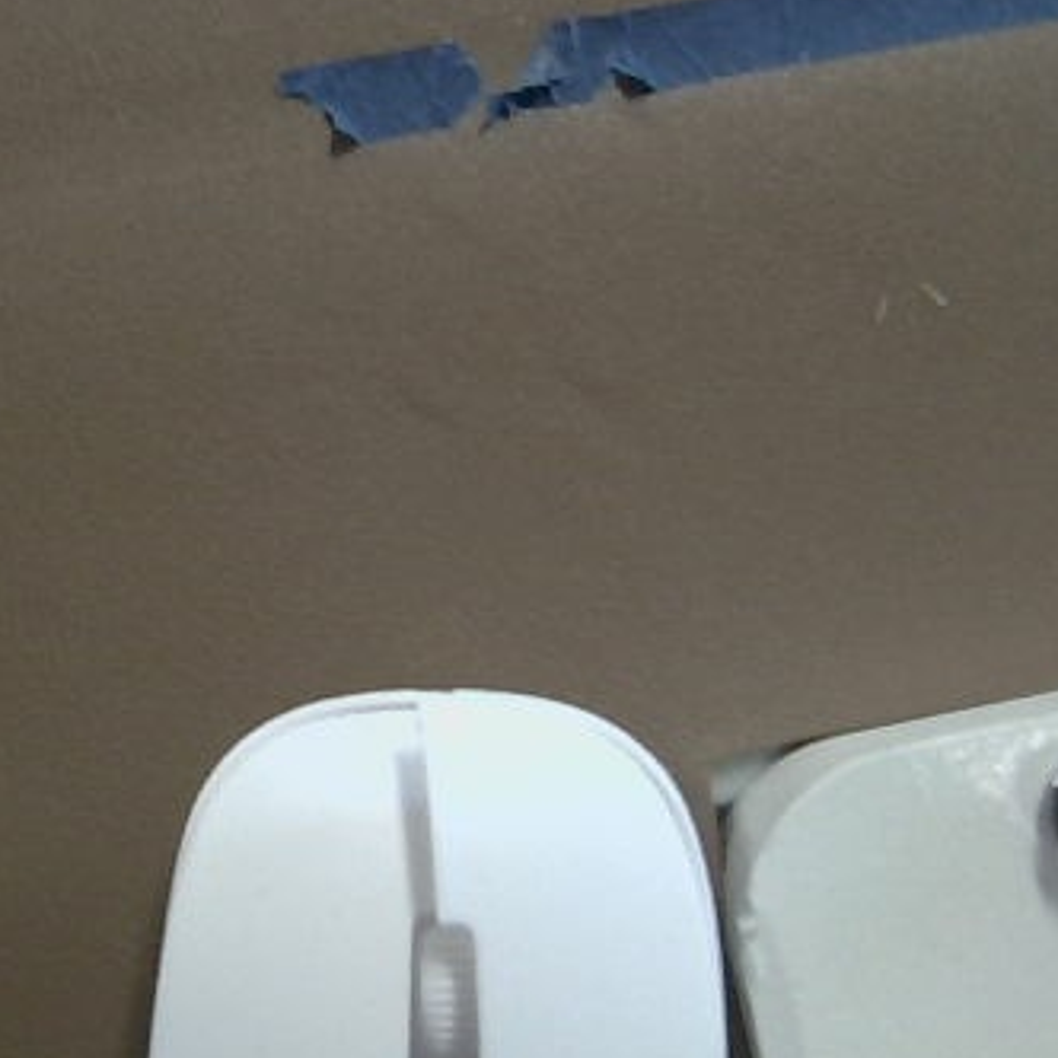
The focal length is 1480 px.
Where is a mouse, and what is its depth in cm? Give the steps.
Pixel: (441, 970)
Edge pixels: (160, 957), (718, 957)
Size in pixels = 718 - 160 = 558 px
True size ≈ 5.4 cm
Depth = focal length * true size / size in pixels = 1480 * 5.4 / 558 = 14.3 cm
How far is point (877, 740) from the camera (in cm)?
15.7
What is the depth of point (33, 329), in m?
0.17
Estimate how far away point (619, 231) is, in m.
0.17
